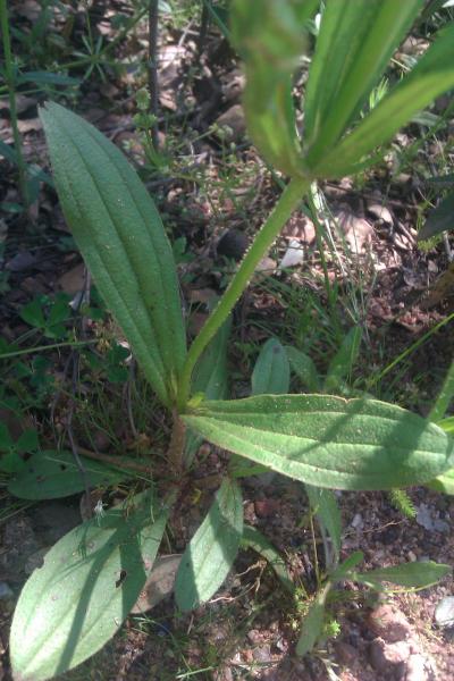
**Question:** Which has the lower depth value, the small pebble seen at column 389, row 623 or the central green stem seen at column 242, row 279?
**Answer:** the central green stem

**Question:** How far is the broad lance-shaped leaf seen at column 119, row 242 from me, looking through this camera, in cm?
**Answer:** 34.0 centimetres

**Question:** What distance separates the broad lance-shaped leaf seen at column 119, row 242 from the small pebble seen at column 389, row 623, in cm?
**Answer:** 15.0 centimetres

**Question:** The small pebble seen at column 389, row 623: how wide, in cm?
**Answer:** 1.0 centimetres

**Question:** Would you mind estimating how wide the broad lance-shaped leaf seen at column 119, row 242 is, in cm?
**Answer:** 2.6 centimetres

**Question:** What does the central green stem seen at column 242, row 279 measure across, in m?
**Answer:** 0.004 metres

